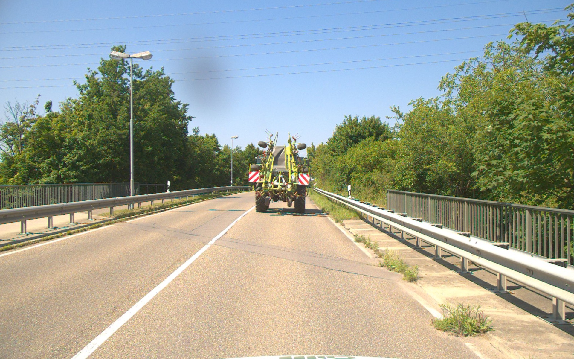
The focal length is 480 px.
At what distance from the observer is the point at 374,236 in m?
12.5

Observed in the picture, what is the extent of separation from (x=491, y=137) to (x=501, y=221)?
1.42m

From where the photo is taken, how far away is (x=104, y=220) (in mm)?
15854

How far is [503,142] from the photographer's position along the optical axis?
8.24 m

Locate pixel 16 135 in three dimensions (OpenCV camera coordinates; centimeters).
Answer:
(-1697, -245, 2980)

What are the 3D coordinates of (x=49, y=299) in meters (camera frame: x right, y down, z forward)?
(-3.02, 1.46, 6.02)

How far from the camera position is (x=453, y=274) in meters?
7.53

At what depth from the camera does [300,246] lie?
11252 millimetres

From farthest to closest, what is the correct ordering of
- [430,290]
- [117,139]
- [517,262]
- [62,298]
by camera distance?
[117,139], [430,290], [62,298], [517,262]

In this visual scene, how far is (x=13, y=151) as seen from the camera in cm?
3209

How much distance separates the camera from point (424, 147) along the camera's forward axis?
16.0 m

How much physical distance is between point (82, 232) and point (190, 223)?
4.10 meters

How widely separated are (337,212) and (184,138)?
112 feet

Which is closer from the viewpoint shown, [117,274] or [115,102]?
[117,274]

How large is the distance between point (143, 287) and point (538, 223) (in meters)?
6.86

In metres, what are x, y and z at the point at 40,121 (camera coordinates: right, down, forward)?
(-14.91, -3.13, 28.63)

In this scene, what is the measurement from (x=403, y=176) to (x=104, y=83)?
2518 cm

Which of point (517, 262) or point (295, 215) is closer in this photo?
point (517, 262)

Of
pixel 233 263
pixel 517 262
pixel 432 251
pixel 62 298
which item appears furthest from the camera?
pixel 432 251

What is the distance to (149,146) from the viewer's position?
3556 cm

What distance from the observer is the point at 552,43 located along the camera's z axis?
7.33 m

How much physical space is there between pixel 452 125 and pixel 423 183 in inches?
191

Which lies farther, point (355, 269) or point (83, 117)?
point (83, 117)
